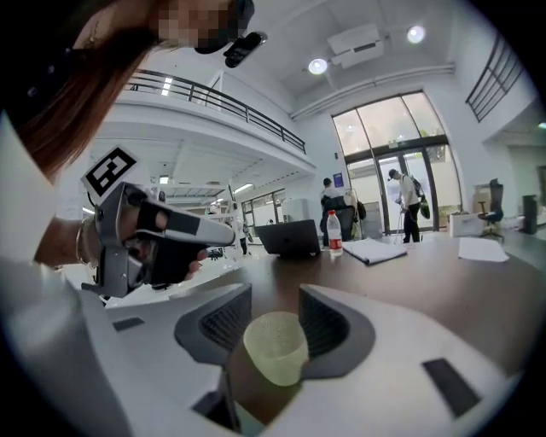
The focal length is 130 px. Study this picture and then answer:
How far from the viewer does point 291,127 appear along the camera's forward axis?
385.4 centimetres

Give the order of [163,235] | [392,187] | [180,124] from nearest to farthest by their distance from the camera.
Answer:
[163,235] → [180,124] → [392,187]

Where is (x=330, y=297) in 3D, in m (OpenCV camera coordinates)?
(0.039, 0.053, 0.079)

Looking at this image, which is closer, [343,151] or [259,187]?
[343,151]

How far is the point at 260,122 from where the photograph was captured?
109.11 inches

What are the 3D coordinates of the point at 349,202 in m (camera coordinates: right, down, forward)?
(1.871, -0.478, 2.949)

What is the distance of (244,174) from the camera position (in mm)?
3900

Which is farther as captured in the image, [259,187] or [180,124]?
[259,187]

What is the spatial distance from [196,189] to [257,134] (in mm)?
1488

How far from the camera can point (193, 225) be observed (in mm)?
119

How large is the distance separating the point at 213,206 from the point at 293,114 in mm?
4398

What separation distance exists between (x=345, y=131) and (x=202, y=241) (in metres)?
5.033

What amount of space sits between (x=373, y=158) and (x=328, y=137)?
61.65 inches

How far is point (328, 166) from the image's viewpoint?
3.757 metres

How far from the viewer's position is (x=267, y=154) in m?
2.517

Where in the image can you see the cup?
[276, 345]

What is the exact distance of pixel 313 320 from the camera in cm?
8.4

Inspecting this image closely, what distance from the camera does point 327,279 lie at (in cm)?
39.2
